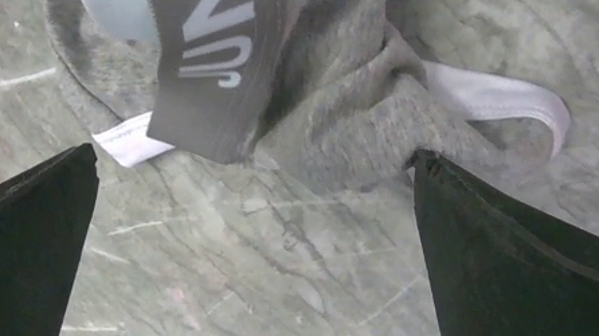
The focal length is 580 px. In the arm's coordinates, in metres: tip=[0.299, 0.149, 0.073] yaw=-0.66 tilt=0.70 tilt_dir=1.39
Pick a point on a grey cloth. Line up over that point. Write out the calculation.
Grey cloth: pixel (347, 122)
Spot straight below the gripper: (277, 139)
Error right in the image ≈ 0.021 m
Error up in the image ≈ 0.009 m
Image right, in the arm's axes = (cos(yaw), sin(yaw)) = (cos(-0.66), sin(-0.66)) = (0.790, -0.613)
Image up, in the arm's axes = (-sin(yaw), cos(yaw)) = (0.613, 0.790)
Move = error right × image right + error up × image up = 0.021 × (0.790, -0.613) + 0.009 × (0.613, 0.790) = (0.022, -0.006) m
Goal = tip + move = (0.299, 0.149) + (0.022, -0.006) = (0.321, 0.143) m
Length of the move = √(0.022² + (-0.006)²) = 0.023 m
Lined up before the move (within 0.02 m)? 0.023 ≥ 0.02, so no
